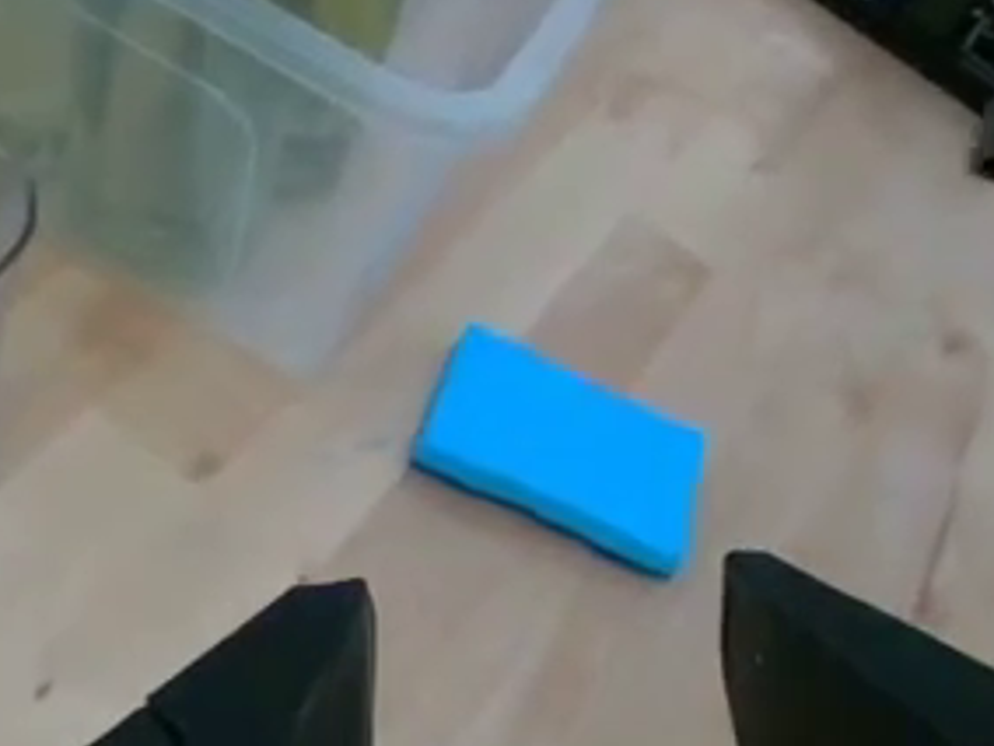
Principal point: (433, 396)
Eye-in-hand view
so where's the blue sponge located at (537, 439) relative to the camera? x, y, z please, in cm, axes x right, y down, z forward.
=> (3.7, 1.5, 40.9)
